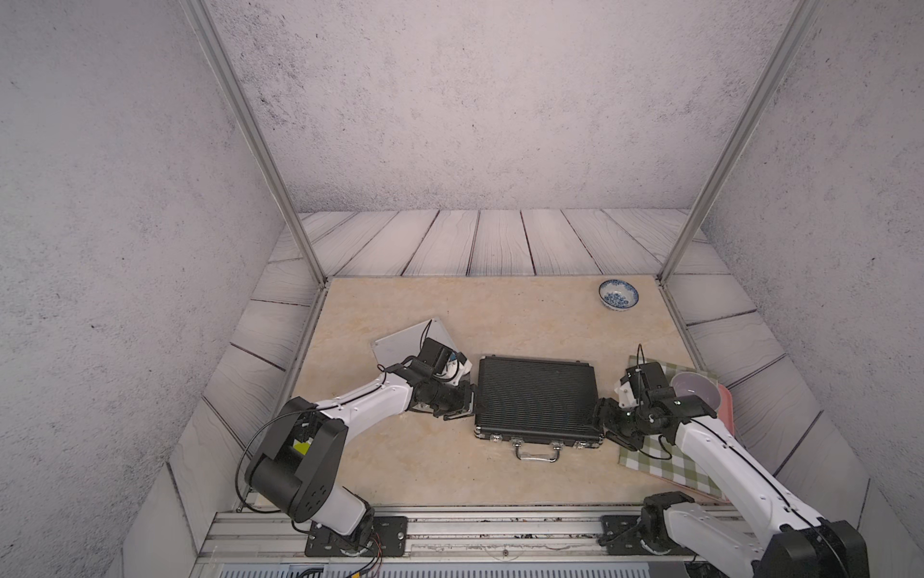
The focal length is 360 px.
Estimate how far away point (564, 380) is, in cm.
92.3
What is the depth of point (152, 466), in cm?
62.0
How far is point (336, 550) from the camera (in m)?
0.728
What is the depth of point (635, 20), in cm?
73.7
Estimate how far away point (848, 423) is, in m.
0.666
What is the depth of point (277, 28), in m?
0.745
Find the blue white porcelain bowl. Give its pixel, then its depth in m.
(620, 295), 1.157 m
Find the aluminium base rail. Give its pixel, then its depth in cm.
(388, 538), 74.0 cm
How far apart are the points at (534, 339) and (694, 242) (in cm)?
57.8
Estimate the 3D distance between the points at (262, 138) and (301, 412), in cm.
75.7
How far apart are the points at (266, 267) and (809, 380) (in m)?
1.280
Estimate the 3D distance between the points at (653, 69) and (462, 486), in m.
1.017
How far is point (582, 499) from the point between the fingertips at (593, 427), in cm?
15.4
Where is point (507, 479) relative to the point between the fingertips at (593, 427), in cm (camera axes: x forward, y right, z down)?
-0.4, -19.5, 11.5
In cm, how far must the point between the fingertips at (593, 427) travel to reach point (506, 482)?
23.3
